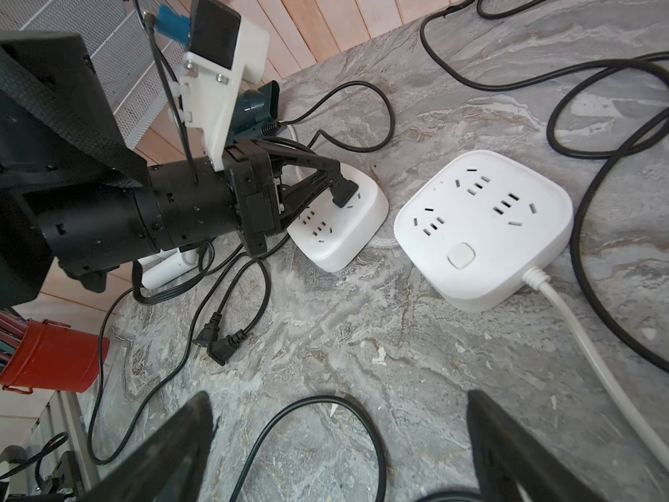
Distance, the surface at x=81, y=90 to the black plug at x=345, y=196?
Roughly 192 mm.
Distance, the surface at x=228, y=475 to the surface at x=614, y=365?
Roughly 302 mm.
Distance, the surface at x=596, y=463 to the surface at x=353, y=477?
Roughly 142 mm.
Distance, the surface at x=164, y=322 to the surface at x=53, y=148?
Roughly 362 mm.
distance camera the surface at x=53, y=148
Roughly 148 mm.
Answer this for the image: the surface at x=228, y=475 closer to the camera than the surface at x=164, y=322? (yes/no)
Yes.
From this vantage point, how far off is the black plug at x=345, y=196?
Roughly 273 mm.
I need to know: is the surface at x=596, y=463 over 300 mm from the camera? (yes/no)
No.
